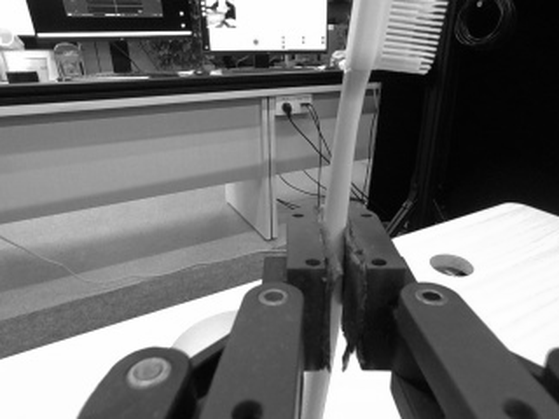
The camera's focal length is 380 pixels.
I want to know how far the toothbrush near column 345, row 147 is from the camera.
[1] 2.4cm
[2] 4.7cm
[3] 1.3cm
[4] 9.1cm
[4]
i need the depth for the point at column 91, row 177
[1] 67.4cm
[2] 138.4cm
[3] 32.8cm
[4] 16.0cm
[2]
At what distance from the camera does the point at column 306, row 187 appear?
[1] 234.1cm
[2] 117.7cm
[1]
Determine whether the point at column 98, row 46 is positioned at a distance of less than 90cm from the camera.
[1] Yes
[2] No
[2]
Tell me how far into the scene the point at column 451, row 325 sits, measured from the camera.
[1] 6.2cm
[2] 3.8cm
[1]
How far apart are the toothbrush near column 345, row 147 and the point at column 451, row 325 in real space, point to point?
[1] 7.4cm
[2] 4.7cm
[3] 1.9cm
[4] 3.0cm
[2]
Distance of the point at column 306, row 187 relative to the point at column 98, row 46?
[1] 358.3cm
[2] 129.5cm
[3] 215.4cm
[2]
